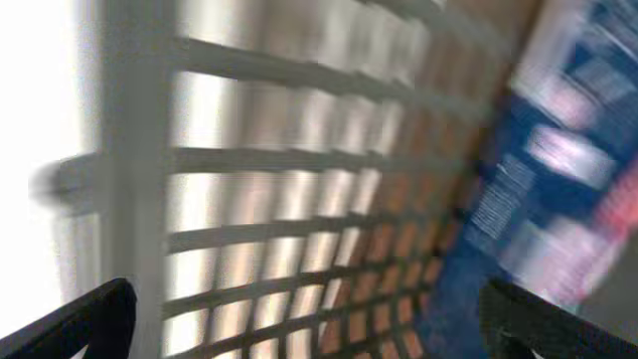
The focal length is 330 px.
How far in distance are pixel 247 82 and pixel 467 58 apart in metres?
0.13

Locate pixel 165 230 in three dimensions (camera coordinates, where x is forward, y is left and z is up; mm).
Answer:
(130, 61, -21)

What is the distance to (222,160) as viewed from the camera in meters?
0.13

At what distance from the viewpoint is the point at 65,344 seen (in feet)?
0.20

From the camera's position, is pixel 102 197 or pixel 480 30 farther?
pixel 480 30

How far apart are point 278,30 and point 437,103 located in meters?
0.10

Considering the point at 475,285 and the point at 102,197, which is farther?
the point at 475,285

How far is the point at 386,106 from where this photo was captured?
0.555 feet

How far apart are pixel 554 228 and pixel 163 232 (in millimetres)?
170

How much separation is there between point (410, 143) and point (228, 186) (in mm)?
106

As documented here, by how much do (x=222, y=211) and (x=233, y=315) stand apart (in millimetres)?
66

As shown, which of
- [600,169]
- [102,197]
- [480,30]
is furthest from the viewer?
[480,30]

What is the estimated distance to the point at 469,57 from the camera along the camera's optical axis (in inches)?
7.13

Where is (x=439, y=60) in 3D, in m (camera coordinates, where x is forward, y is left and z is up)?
(0.173, -0.064, 0.063)

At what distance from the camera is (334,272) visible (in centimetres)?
20.3

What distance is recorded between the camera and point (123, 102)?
10.2 centimetres

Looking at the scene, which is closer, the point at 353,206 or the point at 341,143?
the point at 341,143

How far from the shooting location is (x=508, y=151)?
0.16 m

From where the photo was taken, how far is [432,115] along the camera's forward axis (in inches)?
7.33

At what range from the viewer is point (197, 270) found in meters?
0.15

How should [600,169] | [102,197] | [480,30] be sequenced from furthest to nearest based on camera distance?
1. [480,30]
2. [600,169]
3. [102,197]

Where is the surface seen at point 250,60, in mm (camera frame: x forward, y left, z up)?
(120, 25, 44)

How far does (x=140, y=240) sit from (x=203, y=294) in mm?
46
